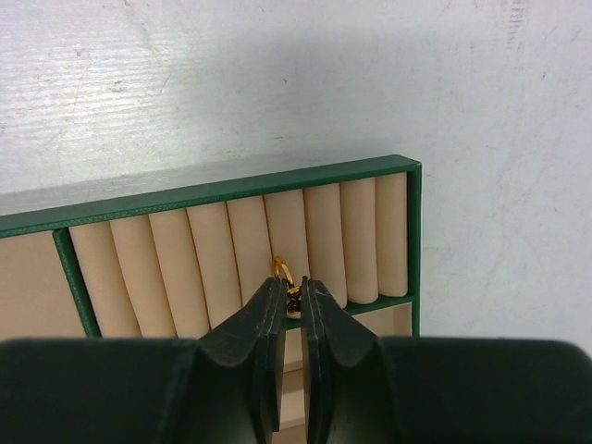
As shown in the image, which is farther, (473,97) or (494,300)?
(494,300)

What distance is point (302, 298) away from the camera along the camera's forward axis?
11.1 cm

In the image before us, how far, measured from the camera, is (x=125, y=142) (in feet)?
0.488

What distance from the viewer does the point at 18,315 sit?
0.158 m

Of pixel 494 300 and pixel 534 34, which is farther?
pixel 494 300

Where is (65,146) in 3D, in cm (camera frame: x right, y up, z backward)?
(-9.2, 3.0, -14.4)

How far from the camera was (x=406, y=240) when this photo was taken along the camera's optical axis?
170mm

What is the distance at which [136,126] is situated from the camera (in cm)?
14.8

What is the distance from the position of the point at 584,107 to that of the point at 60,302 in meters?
0.277

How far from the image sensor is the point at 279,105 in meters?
0.157

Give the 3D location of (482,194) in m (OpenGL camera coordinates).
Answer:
(0.101, 0.014, -0.194)

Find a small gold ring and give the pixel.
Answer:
[282,265]

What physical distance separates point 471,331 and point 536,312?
0.048 meters

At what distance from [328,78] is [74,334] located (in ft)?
0.539

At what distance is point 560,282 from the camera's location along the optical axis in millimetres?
228

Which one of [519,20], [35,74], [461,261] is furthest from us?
[461,261]

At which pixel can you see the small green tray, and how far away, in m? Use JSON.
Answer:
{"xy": [231, 190], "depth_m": 0.146}

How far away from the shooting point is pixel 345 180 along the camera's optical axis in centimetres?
15.2

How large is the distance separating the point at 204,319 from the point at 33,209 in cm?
8.5
